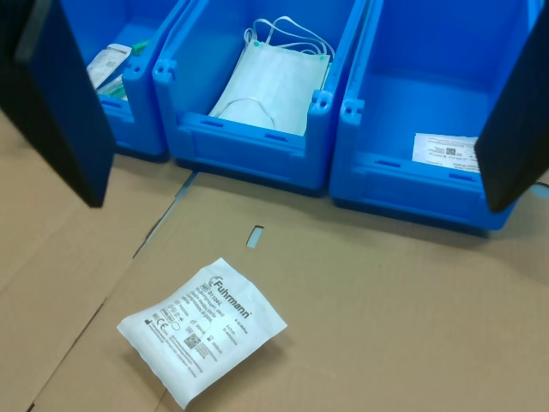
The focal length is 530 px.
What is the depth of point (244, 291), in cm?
36.5
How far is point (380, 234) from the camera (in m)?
0.46
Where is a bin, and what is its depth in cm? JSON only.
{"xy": [413, 185], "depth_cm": 43.4}
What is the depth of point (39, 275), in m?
0.41
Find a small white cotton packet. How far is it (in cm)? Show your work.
Location: (202, 330)
Edge pixels: (149, 367), (253, 284)
Apparent span = sqrt((253 - 149)^2 + (367 - 284)^2) = 133 px
True span ≈ 8.6 cm
Depth = focal length * true span / apparent span = 530 * 8.6 / 133 = 34.3 cm
